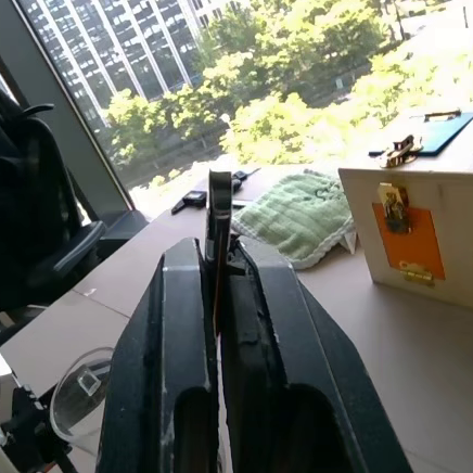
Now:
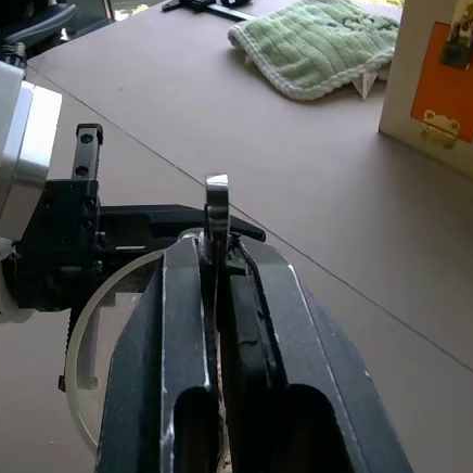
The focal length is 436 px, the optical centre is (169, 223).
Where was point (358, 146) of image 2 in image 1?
[363, 298]
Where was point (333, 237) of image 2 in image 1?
hidden
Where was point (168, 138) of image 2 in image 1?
hidden
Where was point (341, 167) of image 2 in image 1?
[354, 321]
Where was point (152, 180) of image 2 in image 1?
hidden
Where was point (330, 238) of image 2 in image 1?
hidden
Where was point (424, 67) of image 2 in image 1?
[381, 234]
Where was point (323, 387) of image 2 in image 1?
on the gripper
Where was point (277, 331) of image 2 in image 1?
on the gripper
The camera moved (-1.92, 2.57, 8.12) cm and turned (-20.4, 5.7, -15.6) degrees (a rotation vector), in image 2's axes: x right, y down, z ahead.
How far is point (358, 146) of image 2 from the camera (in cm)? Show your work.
In image 1: (363, 298)
Lens distortion: small
With the camera's turn undone = (363, 298) rotated by (20.4, -5.7, 15.6) degrees = (306, 185)
Shift in x = 306 − 358 = -52 px
Pixels from centre = 306 − 169 = 137 px
Depth = (focal length × move right − pixels from centre × move ahead) ÷ shift = (436 × (-1.92) − 137 × 8.12) ÷ (-52) = (-837.12 − 1112.44) ÷ (-52) = -1949.56 ÷ (-52) = 37.5 cm
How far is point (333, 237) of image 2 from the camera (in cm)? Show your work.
In image 1: hidden, so can't triangulate
Depth ≈ 29.5 cm
